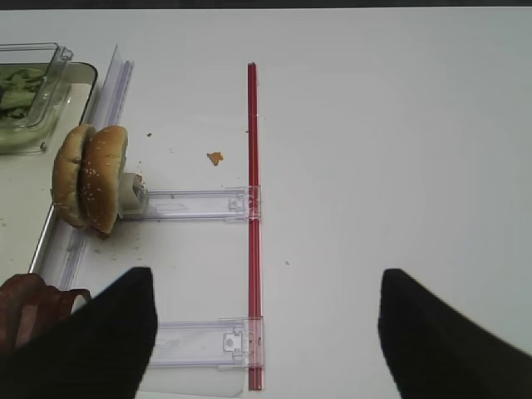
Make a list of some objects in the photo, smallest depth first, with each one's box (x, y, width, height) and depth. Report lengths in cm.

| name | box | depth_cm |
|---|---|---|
| dark red object | [0, 273, 46, 79] | 27.5 |
| dark red object | [55, 289, 36, 34] | 28.3 |
| dark red object | [248, 62, 15, 329] | 30.9 |
| sesame burger bun | [80, 126, 48, 109] | 31.4 |
| sesame burger bun | [52, 125, 44, 104] | 31.6 |
| metal tray | [0, 63, 97, 216] | 42.2 |
| brown crumb | [207, 152, 17, 14] | 44.2 |
| clear plastic container | [0, 43, 72, 111] | 46.8 |

